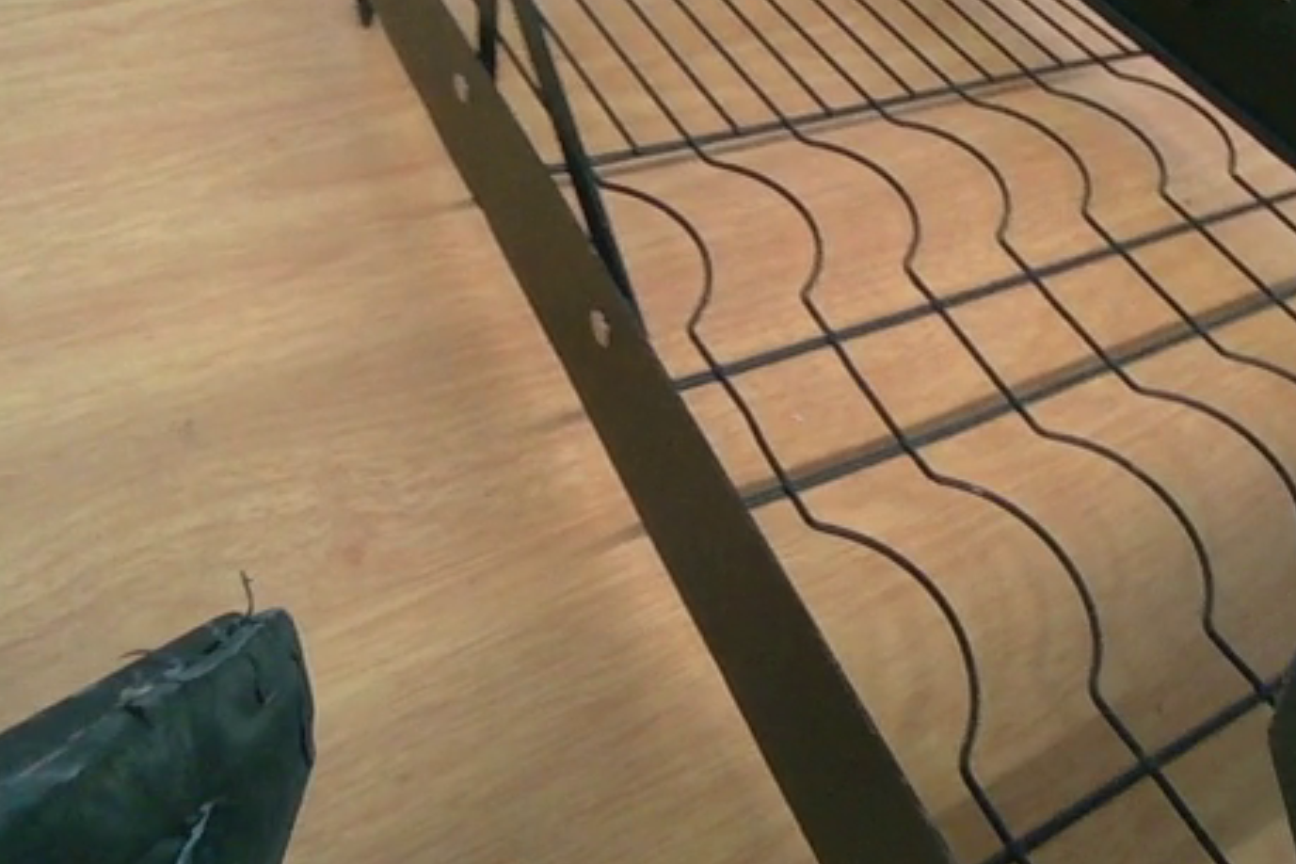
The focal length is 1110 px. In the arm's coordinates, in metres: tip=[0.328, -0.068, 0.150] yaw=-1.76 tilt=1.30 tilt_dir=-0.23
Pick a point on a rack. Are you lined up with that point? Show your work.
Rack: pixel (842, 114)
Going straight down, the gripper lands: below the picture
Error right in the picture ≈ 0.035 m
Error up in the picture ≈ 0.290 m
Picture right, in the arm's axes = (cos(yaw), sin(yaw)) = (cos(-1.76), sin(-1.76)) = (-0.188, -0.982)
Picture up, in the arm's axes = (-sin(yaw), cos(yaw)) = (0.982, -0.188)
Move = error right * picture right + error up * picture up = 0.035 * (-0.188, -0.982) + 0.290 * (0.982, -0.188) = (0.278, -0.089) m
New position = tip + move = (0.328, -0.068) + (0.278, -0.089) = (0.606, -0.157) m
Length of the move = sqrt(0.278^2 + (-0.089)^2) = 0.292 m
Lined up (within 0.02 m)? 0.292 >= 0.02, so no
